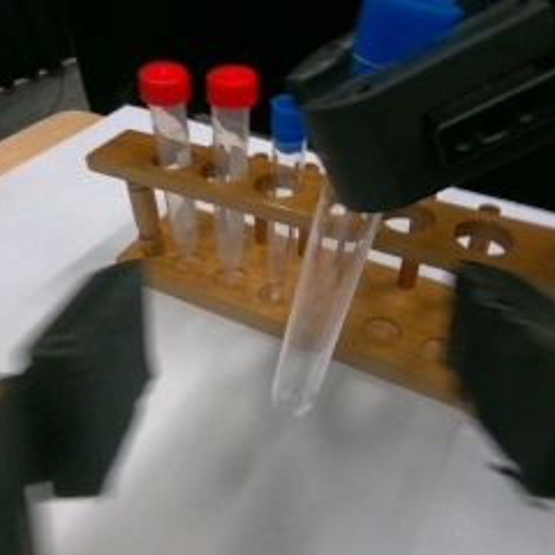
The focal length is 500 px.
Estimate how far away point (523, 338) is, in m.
0.074
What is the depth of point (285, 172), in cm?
21.7
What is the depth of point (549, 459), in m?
0.070
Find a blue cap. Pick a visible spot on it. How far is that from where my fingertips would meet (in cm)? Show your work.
Where the fingertips would meet: at (294, 311), depth: about 11.4 cm
Blue cap: at (401, 24), depth: about 8.3 cm
Forward = object depth - fingertip depth = 8.3 - 11.4 = -3.1 cm
Right of the fingertips: about 1.5 cm
Down from the fingertips: about -5.0 cm
Total distance = sqrt(forward^2 + right^2 + down^2) = sqrt((-3.1)^2 + 1.5^2 + (-5.0)^2) = 6.1 cm
